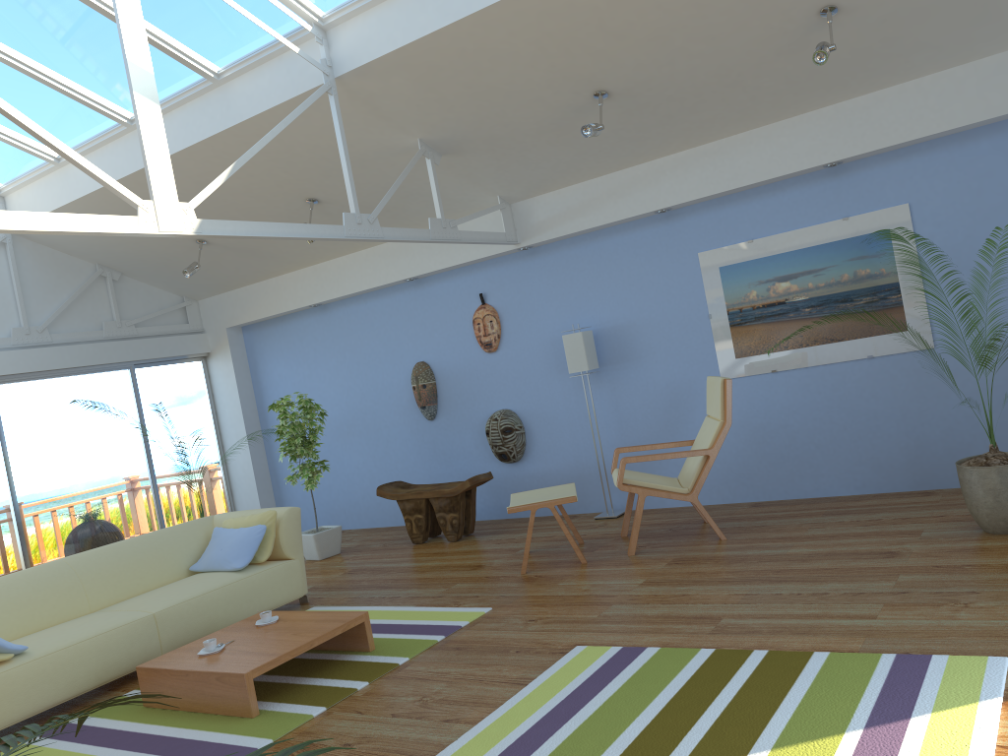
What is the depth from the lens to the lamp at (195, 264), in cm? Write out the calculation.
Edge pixels: (204, 239), (187, 278)
Real size parallel to the image plane: about 37.3 cm
Apparent size = sqrt((204 - 187)^2 + (278 - 239)^2) = 43 px
Focal length: about 870 px
Distance = focal length * real size / apparent size = 870 * 37.3 / 43 = 754.7 cm
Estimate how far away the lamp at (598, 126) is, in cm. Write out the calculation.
Edge pixels: (605, 91), (588, 138)
Real size parallel to the image plane: about 30.9 cm
Apparent size = sqrt((605 - 588)^2 + (138 - 91)^2) = 50 px
Distance = focal length * real size / apparent size = 870 * 30.9 / 50 = 537.7 cm
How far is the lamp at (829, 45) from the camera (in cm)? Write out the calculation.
Edge pixels: (831, 5), (821, 65)
Real size parallel to the image plane: about 32.4 cm
Apparent size = sqrt((831 - 821)^2 + (65 - 5)^2) = 61 px
Distance = focal length * real size / apparent size = 870 * 32.4 / 61 = 462.1 cm
